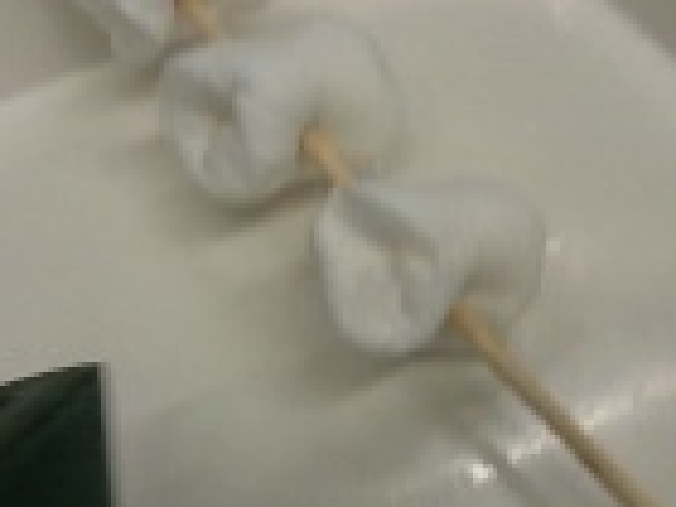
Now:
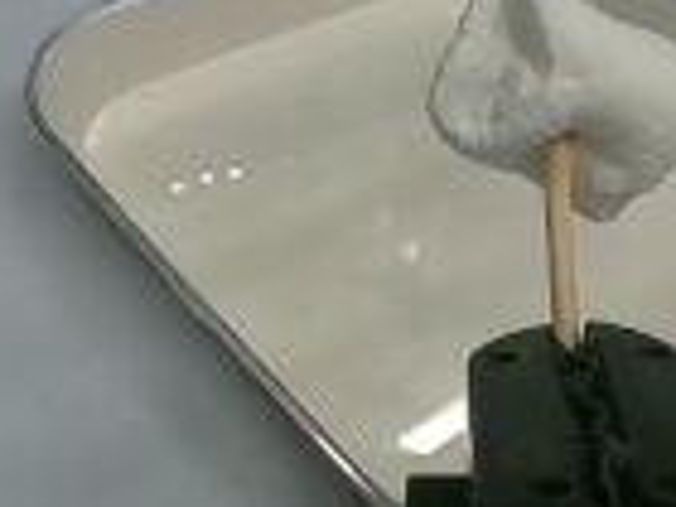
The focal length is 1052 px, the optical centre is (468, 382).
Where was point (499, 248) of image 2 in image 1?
[395, 450]
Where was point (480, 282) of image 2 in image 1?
out of view
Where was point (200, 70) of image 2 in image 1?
out of view
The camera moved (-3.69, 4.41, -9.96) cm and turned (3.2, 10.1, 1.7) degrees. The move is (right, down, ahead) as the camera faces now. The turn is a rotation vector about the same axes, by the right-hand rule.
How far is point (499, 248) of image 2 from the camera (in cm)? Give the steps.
In image 1: (395, 450)
Lens distortion: small
With the camera's turn undone = (395, 450) rotated by (-3.2, -10.1, -1.7) degrees = (206, 517)
Parallax in x = 206 - 499 = -293 px
Pixels from centre = 206 - 468 = -262 px
Depth = (focal length · move right - pixels from centre · move ahead) / parallax = (1052 · (-3.69) - (-262) · (-9.96)) / (-293) = (-3881.88 - 2609.52) / (-293) = -6491.4 / (-293) = 22.2 cm
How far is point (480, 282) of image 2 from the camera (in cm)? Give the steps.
In image 1: out of view, so can't triangulate
Estimated depth ≈ 21.6 cm
